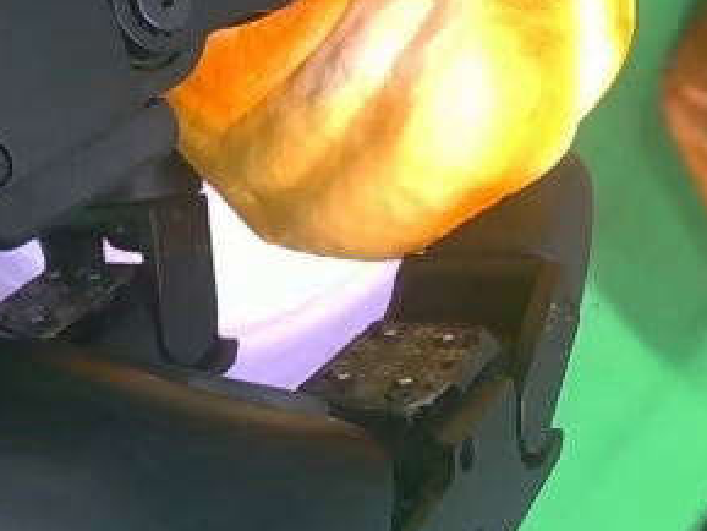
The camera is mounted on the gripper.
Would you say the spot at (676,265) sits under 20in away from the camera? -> Yes.
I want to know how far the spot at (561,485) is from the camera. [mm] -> 398mm.
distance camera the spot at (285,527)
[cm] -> 9.1cm.
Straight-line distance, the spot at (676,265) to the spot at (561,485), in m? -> 0.103m.
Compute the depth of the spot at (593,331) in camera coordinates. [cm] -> 36.9cm.
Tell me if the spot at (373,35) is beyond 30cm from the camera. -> No.
